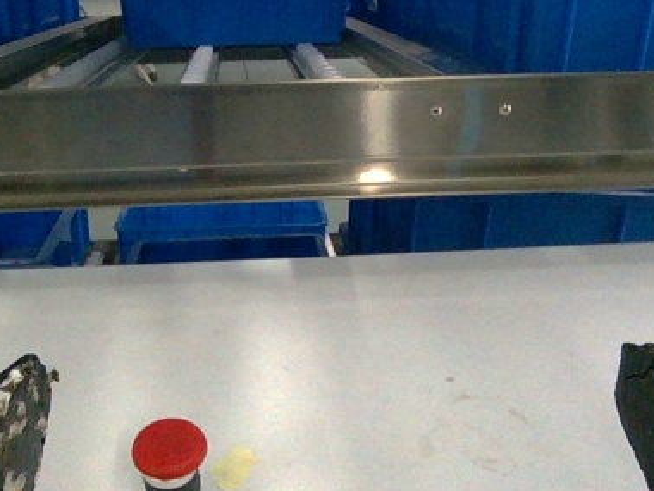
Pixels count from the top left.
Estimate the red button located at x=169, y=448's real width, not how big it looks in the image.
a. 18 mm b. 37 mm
b
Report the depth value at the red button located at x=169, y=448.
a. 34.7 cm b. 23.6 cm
a
